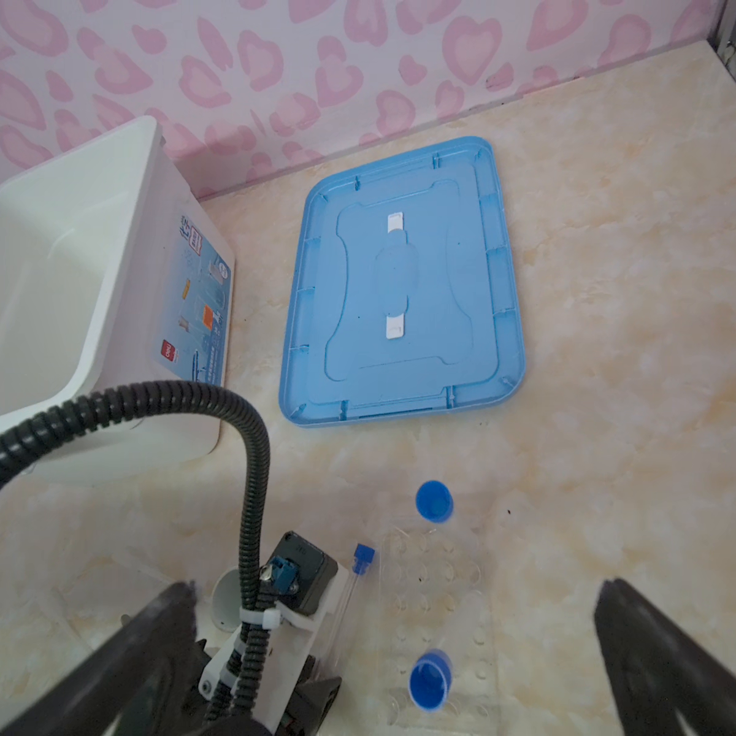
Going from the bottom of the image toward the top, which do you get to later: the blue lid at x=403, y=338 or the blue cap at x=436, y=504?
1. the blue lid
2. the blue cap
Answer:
1.
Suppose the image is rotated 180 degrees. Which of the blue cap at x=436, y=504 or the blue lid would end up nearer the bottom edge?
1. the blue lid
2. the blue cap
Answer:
1.
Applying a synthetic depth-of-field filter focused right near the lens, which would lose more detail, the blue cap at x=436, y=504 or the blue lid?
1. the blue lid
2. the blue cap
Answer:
1.
